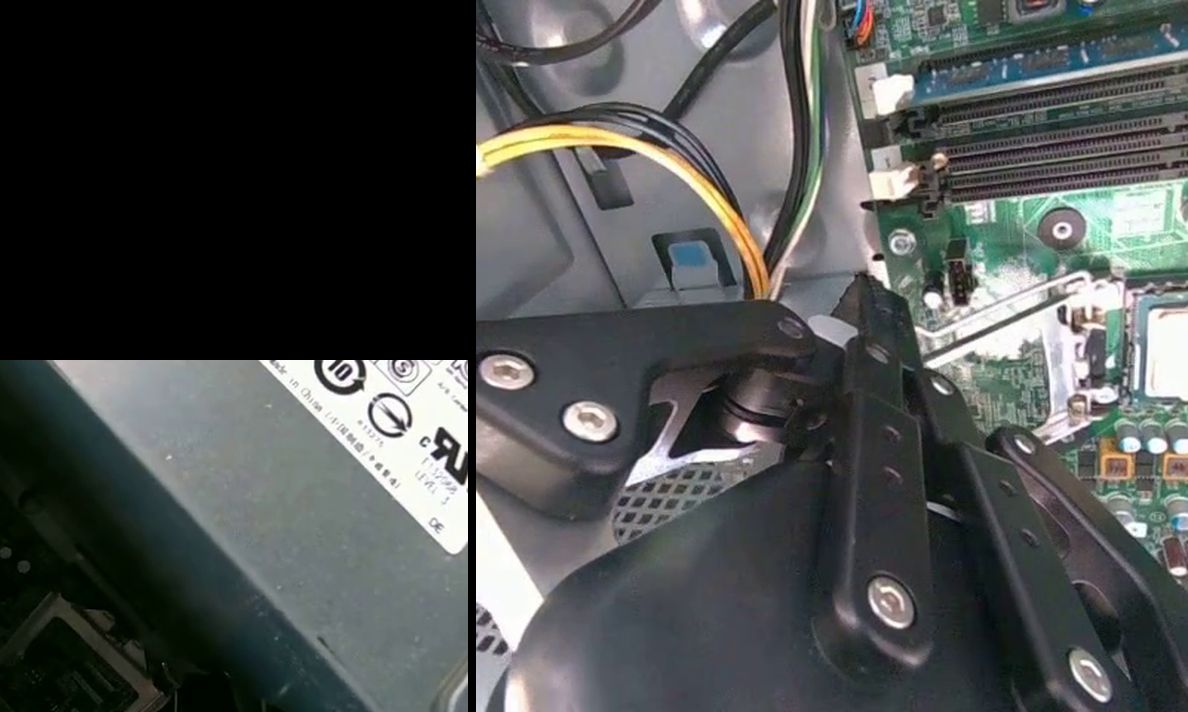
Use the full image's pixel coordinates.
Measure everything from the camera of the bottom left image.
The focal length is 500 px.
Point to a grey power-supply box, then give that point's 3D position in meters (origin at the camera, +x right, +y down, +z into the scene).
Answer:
[273, 437], at (0.004, -0.011, 0.058)

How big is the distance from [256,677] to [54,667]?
0.345 feet

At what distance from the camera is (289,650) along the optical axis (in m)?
0.065

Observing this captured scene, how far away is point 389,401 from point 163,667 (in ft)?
0.490

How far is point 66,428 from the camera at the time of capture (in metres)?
0.070

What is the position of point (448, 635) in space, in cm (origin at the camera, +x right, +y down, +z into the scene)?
(2.4, 1.1, 6.0)

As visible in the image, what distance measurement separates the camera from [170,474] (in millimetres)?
54

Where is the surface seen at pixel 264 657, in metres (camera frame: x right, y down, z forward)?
(0.004, 0.018, 0.080)

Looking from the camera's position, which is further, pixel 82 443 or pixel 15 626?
pixel 15 626

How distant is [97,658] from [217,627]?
0.341 ft

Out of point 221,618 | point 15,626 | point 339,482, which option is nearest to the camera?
point 339,482

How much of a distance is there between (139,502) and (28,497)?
5.39 inches

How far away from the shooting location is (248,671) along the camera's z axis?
4.03 inches

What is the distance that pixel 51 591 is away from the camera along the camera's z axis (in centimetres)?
18.1

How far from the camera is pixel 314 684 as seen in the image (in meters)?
0.068

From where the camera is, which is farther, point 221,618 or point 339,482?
point 221,618

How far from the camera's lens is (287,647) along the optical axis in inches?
2.52

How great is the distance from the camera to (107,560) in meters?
0.172
